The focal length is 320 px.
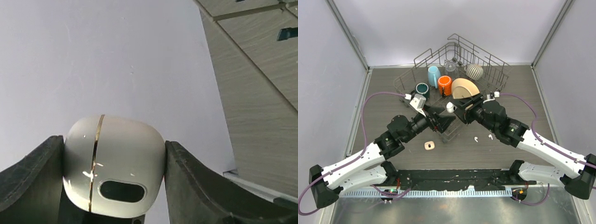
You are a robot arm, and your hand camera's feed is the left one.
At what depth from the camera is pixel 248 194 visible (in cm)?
8.9

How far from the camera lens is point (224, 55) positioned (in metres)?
0.672

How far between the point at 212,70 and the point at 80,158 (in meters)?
0.713

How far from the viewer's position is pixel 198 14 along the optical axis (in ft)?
2.644

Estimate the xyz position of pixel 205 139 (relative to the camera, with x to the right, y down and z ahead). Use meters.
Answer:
(0.135, 0.066, 0.805)

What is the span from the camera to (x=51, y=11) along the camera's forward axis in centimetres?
72.9

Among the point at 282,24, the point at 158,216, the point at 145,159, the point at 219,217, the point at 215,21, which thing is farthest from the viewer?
the point at 158,216

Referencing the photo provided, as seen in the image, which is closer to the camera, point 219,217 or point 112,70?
point 219,217

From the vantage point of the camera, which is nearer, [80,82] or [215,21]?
[215,21]

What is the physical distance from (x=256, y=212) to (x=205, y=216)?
0.011 metres

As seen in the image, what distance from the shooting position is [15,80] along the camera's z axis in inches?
27.87

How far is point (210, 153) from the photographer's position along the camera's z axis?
80.7 centimetres

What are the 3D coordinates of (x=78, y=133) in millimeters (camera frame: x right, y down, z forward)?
(-30, 9, 136)

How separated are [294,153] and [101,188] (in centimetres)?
47.0

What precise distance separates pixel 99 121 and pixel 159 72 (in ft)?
2.146

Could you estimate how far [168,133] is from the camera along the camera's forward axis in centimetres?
78.5

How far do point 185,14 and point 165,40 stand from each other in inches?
3.24

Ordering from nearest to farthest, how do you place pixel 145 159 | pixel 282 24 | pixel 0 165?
pixel 145 159 < pixel 282 24 < pixel 0 165

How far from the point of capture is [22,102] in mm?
710

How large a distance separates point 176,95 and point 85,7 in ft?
0.985

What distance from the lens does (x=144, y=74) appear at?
775mm

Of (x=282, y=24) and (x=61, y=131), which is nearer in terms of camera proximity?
(x=282, y=24)

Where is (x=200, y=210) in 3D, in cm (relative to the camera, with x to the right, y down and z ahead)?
(1.2, 2.4, 8.0)
